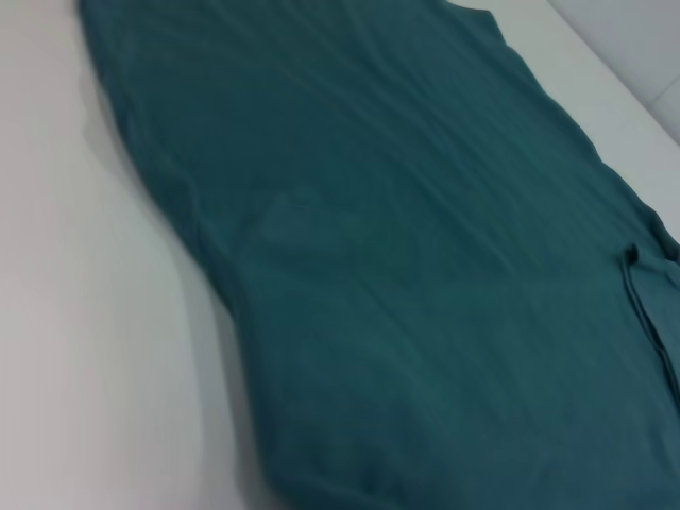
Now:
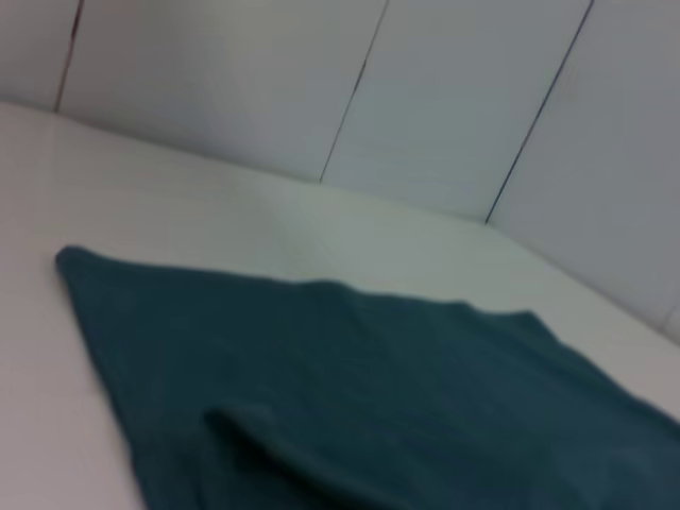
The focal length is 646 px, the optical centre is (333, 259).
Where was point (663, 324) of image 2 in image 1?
[653, 99]
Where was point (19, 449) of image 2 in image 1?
[77, 62]
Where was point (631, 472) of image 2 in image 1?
[588, 205]
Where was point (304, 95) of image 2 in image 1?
out of view
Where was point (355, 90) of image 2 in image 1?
out of view
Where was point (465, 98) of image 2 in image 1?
out of view
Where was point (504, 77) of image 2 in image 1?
out of view
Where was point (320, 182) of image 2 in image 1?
out of view
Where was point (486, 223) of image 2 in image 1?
out of view
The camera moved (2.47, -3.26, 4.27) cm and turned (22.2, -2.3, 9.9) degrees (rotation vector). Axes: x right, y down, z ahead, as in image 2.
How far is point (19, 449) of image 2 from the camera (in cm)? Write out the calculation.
Same point in image 1: (77, 62)
Lens distortion: small
With the camera's turn undone = (77, 62) rotated by (-22.2, 2.3, -9.9) degrees = (106, 361)
Parallax in y = 361 − 449 = -88 px
Pixels from centre = 361 − 259 = 102 px
Depth = (focal length × move down − pixels from centre × move ahead) ÷ parallax = (646 × (-3.26) − 102 × 4.27) ÷ (-88) = (-2105.96 − 435.54) ÷ (-88) = -2541.5 ÷ (-88) = 28.9 cm
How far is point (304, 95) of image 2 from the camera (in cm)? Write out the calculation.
Same point in image 1: out of view, so can't triangulate
Depth ≈ 96.5 cm
